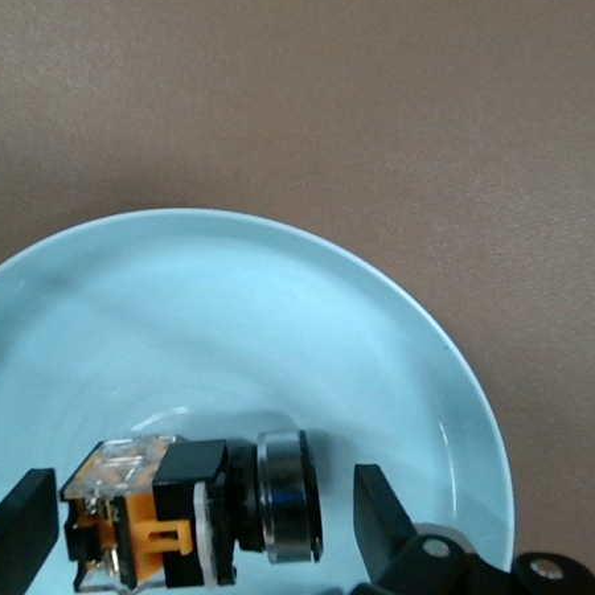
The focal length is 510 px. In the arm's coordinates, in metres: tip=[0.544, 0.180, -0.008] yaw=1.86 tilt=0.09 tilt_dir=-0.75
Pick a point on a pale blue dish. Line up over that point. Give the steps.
Pale blue dish: pixel (12, 356)
Where the gripper would land: (208, 477)
Error right in the picture: about -0.062 m
Error up in the picture: about 0.040 m
Picture right, in the arm's axes = (cos(yaw), sin(yaw)) = (cos(1.86), sin(1.86)) = (-0.285, 0.958)
Picture up, in the arm's axes = (-sin(yaw), cos(yaw)) = (-0.958, -0.285)
Move = error right * picture right + error up * picture up = -0.062 * (-0.285, 0.958) + 0.040 * (-0.958, -0.285) = (-0.021, -0.071) m
New position = tip + move = (0.544, 0.180) + (-0.021, -0.071) = (0.523, 0.109) m
Length of the move = sqrt((-0.021)^2 + (-0.071)^2) = 0.074 m
Lined up already (within 0.02 m)? 0.074 >= 0.02, so no
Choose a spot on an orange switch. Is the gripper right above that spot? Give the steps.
Orange switch: pixel (191, 511)
Where the gripper would land: (208, 477)
Error right in the picture: about 0.001 m
Error up in the picture: about 0.009 m, after correcting for the viewing angle (in raw pixels, the point is below the landing spot)
Picture right, in the arm's axes = (cos(yaw), sin(yaw)) = (cos(1.86), sin(1.86)) = (-0.285, 0.958)
Picture up, in the arm's axes = (-sin(yaw), cos(yaw)) = (-0.958, -0.285)
Move = error right * picture right + error up * picture up = 0.001 * (-0.285, 0.958) + 0.009 * (-0.958, -0.285) = (-0.009, -0.002) m
New position = tip + move = (0.544, 0.180) + (-0.009, -0.002) = (0.535, 0.178) m
Length of the move = sqrt((-0.009)^2 + (-0.002)^2) = 0.009 m
Lined up (within 0.02 m)? 0.009 < 0.02, so yes
